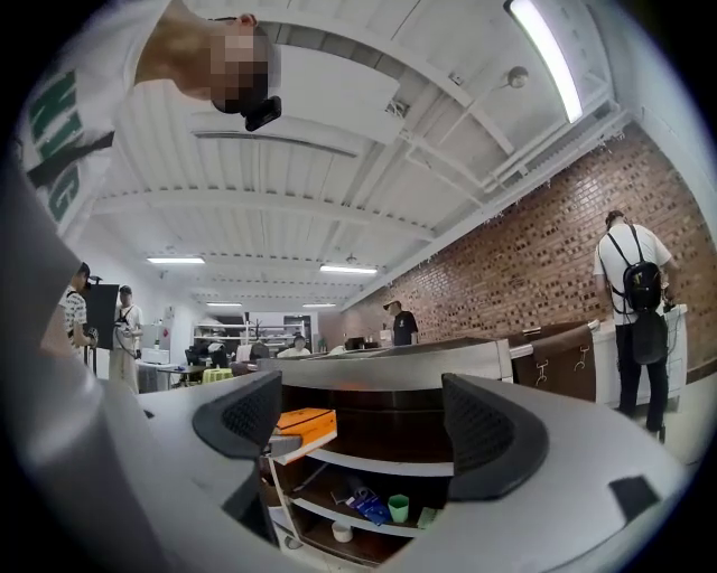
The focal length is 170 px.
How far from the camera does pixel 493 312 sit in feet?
6.402

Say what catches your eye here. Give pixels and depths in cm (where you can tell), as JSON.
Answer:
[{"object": "green cup", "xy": [399, 508]}, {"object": "orange packet", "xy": [305, 423], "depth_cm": 27.4}]

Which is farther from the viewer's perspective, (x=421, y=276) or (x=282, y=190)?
(x=421, y=276)

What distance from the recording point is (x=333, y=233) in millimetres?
2827

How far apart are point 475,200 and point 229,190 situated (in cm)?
309.0

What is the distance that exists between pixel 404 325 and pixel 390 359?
2.068m

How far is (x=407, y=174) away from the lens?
1785mm

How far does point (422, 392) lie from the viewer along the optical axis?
0.663 metres

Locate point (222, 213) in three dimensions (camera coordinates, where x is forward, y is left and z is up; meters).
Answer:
(1.907, 1.975, 1.055)

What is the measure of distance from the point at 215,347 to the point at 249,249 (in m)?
2.760

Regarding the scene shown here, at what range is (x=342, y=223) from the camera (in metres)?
2.537

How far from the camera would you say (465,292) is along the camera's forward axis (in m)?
2.393

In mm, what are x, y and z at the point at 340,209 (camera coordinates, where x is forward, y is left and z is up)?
(2194, 285, 1060)

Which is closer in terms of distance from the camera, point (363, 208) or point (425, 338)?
point (363, 208)

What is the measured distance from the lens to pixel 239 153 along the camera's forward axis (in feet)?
4.033

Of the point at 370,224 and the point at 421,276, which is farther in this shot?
the point at 421,276

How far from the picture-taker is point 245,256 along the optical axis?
10.110ft

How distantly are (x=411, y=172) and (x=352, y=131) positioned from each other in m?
1.025
